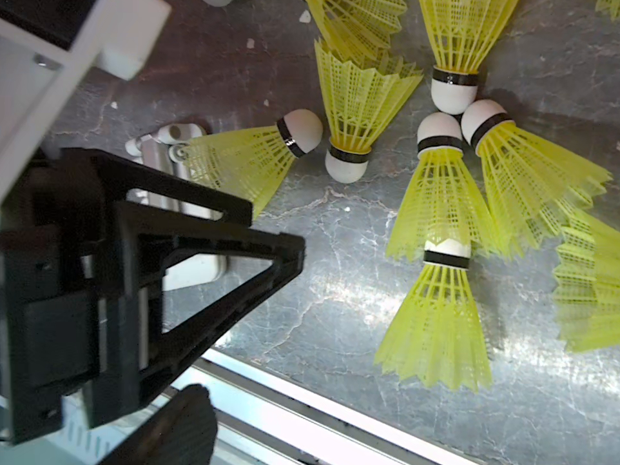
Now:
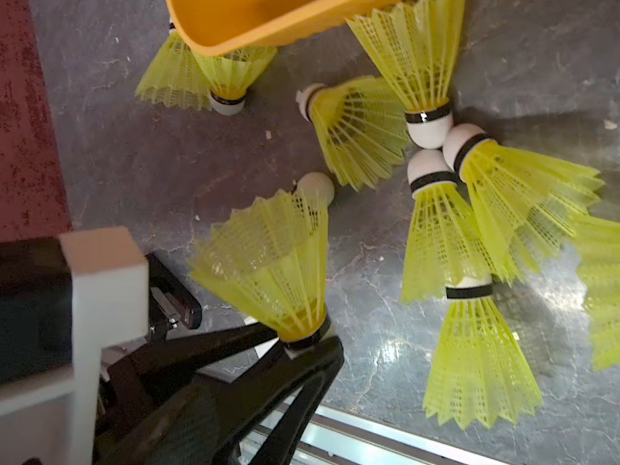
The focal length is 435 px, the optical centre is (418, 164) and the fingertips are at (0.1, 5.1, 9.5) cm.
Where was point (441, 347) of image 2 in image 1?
[409, 306]
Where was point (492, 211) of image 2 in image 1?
[516, 183]
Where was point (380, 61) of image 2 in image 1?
[431, 7]
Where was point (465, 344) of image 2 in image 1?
[436, 307]
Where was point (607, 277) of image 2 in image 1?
[586, 277]
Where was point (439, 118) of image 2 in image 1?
[466, 85]
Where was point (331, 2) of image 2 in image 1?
out of view
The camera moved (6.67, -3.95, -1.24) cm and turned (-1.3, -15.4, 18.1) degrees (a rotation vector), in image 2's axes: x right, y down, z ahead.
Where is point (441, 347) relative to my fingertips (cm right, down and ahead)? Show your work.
Match in image 1: (409, 306)
Lens distortion: small
Without the rotation = (409, 306) rotated by (1.3, 15.4, -18.1) degrees = (571, 278)
Disparity in x = 571 − 441 = 130 px
Pixels from centre = 571 − 418 = 153 px
Depth = (focal length × move right − pixels from centre × move ahead) / disparity = (435 × 6.67 − 153 × (-1.24)) / 130 = (2901.45 − (-189.72)) / 130 = 3091.17 / 130 = 23.8 cm
Right of the camera ≈ 1.3 cm
Down from the camera ≈ 9.3 cm
Offset = (right, down, depth) − fingertips = (1.3, 9.3, 23.8) − (0.1, 5.1, 9.5) = (1.2, 4.2, 14.3) cm
Between the fingers? no
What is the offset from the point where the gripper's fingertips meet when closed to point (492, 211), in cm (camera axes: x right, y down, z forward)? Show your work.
Match in image 1: (516, 183)
Lens distortion: small
Without the rotation = (516, 183) rotated by (1.3, 15.4, -18.1) degrees = (648, 120)
Disparity in x = 648 − 492 = 156 px
Pixels from centre = 648 − 418 = 230 px
Depth = (focal length × move right − pixels from centre × move ahead) / disparity = (435 × 6.67 − 230 × (-1.24)) / 156 = (2901.45 − (-285.2)) / 156 = 3186.65 / 156 = 20.4 cm
Right of the camera = (x − centre x) × depth / focal length = (492 − 418) × 20.4 / 435 = 3.5 cm
Down from the camera = (y − centre y) × depth / focal length = (211 − 164) × 20.4 / 435 = 2.2 cm
Offset = (right, down, depth) − fingertips = (3.5, 2.2, 20.4) − (0.1, 5.1, 9.5) = (3.4, -2.9, 10.9) cm
Between the fingers? no
